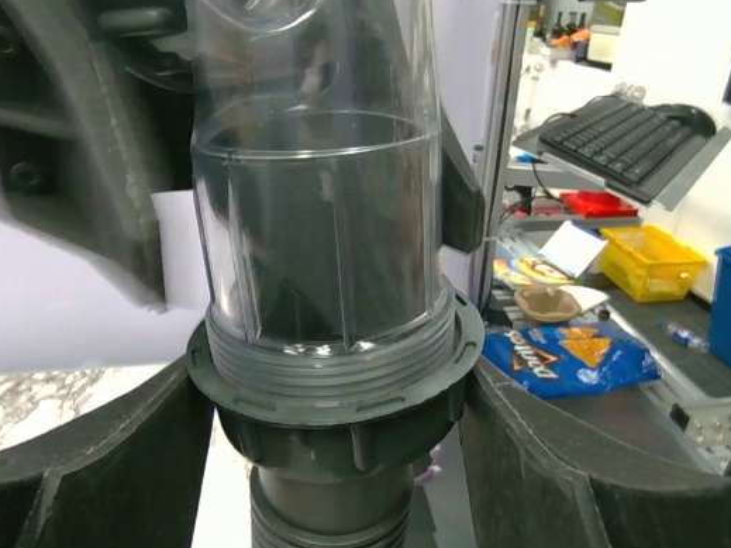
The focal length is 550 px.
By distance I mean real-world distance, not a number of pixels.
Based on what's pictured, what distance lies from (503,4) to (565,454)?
771mm

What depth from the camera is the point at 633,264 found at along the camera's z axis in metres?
2.811

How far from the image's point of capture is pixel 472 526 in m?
0.604

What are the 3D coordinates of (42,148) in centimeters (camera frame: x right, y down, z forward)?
(-7.8, -3.0, 13.2)

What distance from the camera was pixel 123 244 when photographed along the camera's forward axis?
0.100 meters

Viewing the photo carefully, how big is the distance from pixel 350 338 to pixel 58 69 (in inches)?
2.85

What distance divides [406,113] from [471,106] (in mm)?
753

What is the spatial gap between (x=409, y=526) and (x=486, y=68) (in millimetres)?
612

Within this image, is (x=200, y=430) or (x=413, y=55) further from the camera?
(x=200, y=430)

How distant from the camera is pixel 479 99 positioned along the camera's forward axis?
2.644 feet

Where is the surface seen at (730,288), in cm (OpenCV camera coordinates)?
(144.4, 5.6, 217.4)

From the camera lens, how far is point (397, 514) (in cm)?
13.3

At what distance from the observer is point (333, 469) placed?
0.109 m

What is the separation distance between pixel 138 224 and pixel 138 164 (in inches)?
0.42

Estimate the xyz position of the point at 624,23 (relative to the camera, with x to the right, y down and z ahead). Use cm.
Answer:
(149.4, -144.4, 321.7)

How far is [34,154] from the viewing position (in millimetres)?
132

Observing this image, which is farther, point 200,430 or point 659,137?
point 659,137

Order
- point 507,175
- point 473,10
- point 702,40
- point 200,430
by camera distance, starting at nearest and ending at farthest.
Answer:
point 200,430 → point 473,10 → point 507,175 → point 702,40

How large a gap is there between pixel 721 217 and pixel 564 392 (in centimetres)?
237.1

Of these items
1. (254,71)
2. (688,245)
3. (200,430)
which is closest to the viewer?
(254,71)

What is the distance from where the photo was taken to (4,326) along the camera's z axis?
33.07 inches

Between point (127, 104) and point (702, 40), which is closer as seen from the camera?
point (127, 104)

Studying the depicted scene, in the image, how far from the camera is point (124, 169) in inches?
3.78
